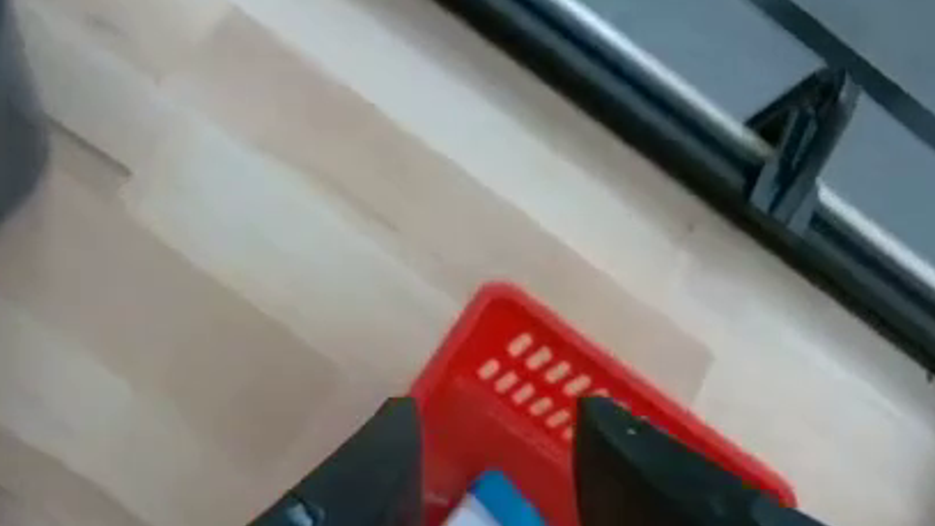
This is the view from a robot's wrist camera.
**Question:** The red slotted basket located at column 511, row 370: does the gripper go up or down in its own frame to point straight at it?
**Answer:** down

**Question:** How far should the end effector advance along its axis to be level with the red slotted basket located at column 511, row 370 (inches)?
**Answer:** about 4.8 in

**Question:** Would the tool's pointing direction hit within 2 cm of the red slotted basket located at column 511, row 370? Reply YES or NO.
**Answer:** NO

